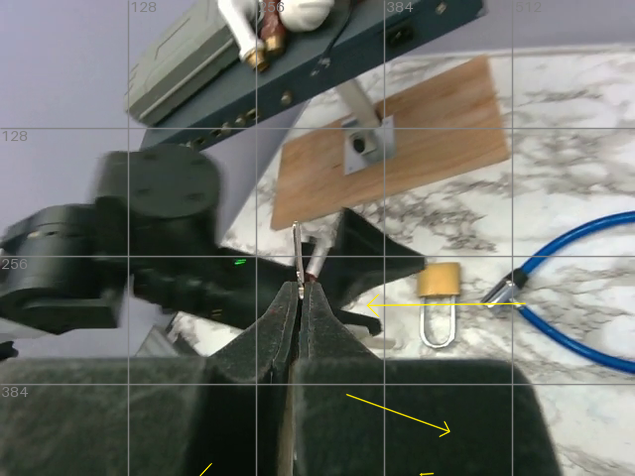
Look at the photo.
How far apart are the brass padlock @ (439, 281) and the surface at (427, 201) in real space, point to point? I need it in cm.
14.3 cm
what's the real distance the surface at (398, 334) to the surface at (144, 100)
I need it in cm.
45.1 cm
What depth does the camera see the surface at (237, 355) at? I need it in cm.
8.0 cm
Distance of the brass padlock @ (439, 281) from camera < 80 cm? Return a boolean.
true
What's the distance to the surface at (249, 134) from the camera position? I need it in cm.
89.7 cm
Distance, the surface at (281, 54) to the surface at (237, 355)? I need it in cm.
39.2 cm
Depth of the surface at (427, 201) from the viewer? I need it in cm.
60.4 cm
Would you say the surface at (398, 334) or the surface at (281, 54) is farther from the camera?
the surface at (398, 334)
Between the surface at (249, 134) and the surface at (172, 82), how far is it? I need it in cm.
43.3 cm
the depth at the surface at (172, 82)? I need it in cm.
46.8 cm
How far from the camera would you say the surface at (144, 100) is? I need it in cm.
48.5 cm
